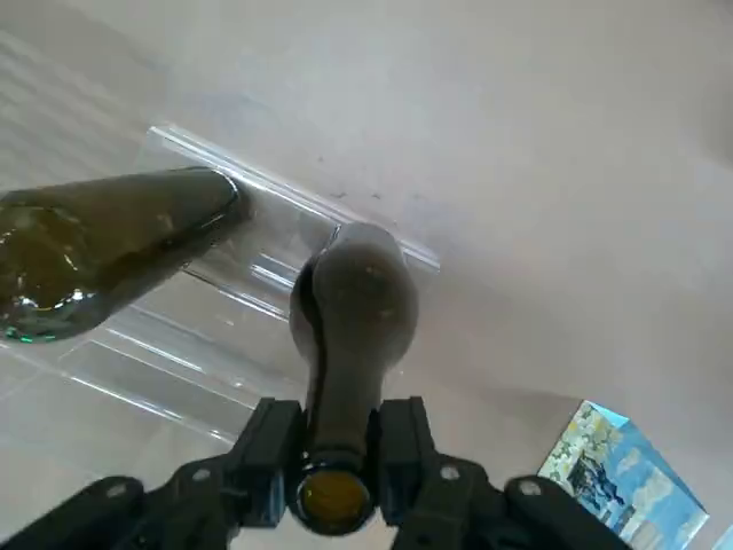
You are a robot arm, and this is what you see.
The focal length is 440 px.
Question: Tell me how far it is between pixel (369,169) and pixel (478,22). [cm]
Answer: 15.7 centimetres

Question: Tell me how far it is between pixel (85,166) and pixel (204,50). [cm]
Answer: 15.7 centimetres

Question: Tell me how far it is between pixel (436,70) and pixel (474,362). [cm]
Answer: 28.9 centimetres

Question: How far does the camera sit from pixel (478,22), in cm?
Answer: 38.4 centimetres

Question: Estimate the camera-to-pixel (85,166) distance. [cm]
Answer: 41.5 centimetres

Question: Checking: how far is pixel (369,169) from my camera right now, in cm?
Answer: 41.6 centimetres

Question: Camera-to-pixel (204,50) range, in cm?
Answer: 39.0 centimetres

